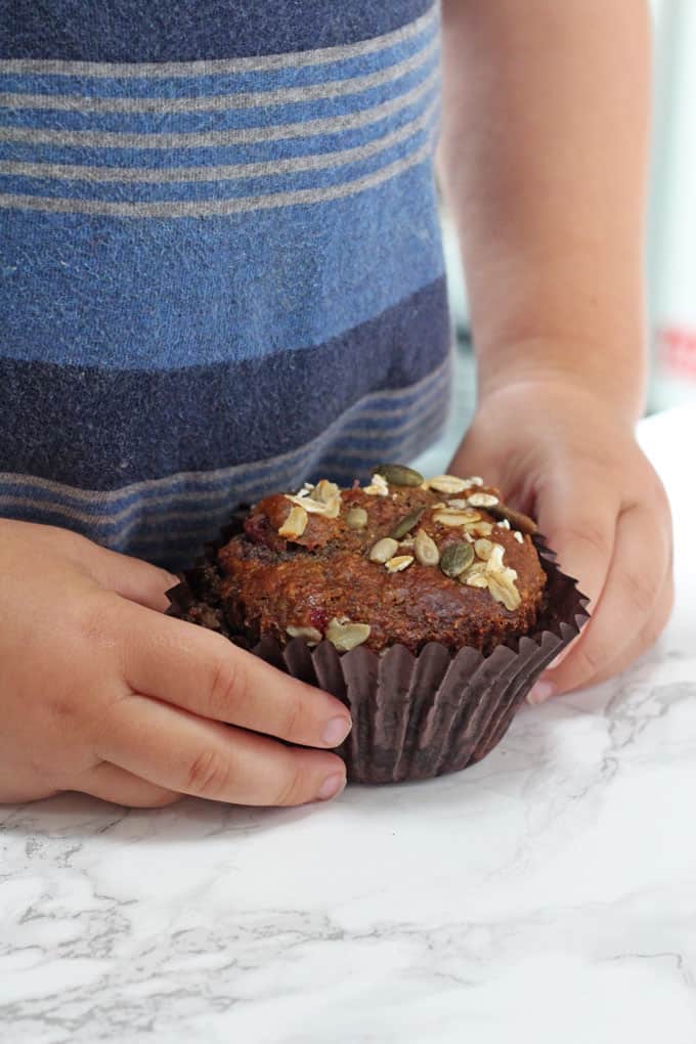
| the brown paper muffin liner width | 6.6 cm |
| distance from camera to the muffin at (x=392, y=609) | 33.5 cm |
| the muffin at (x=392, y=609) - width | 6.5 cm |
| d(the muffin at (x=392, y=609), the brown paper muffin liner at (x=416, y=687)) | 1.5 cm |
